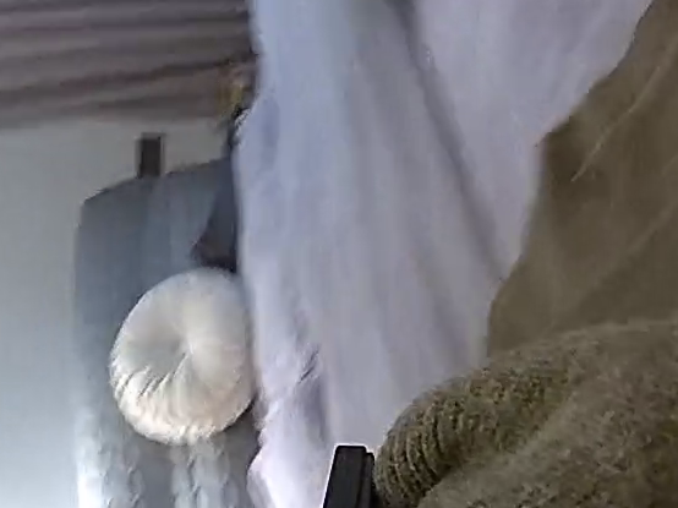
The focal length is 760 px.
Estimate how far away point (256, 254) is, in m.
1.64
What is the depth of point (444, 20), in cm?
53.6
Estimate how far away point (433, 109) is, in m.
0.58
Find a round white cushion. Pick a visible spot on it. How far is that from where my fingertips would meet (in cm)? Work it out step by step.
Where the fingertips would meet: at (421, 486), depth ≈ 12.9 cm
Round white cushion: at (182, 356), depth ≈ 160.1 cm
Forward = object depth - fingertip depth = 160.1 - 12.9 = 147.2 cm
Right of the fingertips ≈ -50.9 cm
Down from the fingertips ≈ 13.8 cm
Total distance = sqrt(forward^2 + right^2 + down^2) = sqrt(147.2^2 + (-50.9)^2 + 13.8^2) = 156.4 cm
